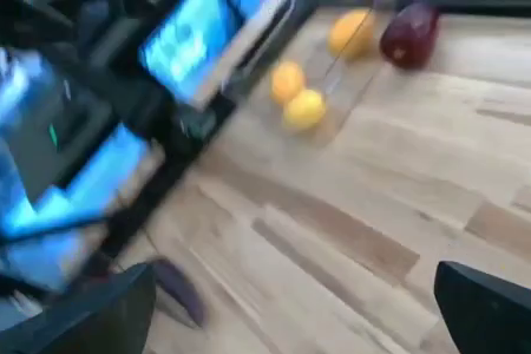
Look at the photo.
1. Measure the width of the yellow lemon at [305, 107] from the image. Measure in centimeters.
approx. 6 centimeters
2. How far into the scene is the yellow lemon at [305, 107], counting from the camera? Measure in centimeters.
approx. 54 centimeters
